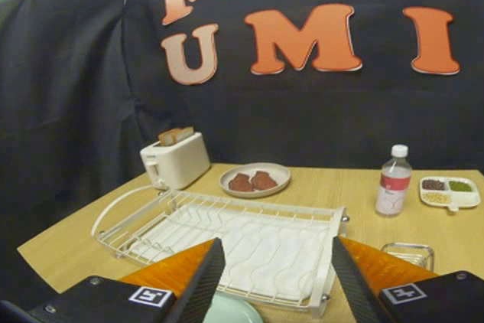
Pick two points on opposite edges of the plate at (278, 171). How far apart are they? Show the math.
Physical size ≈ 20.1 cm
Opposite edges: (219, 184), (289, 177)
Apparent size = √((289 - 219)² + (184 - 177)²) = 70 px
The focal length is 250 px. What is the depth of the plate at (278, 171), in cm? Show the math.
Depth = focal length × physical size / apparent size = 250 × 20.1 / 70 = 71.8 cm
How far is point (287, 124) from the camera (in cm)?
84.5
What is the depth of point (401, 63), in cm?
62.6
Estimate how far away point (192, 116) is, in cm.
101.5
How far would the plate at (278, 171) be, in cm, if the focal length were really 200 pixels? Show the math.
Depth = focal length × physical size / apparent size = 200 × 20.1 / 70 = 57.4 cm
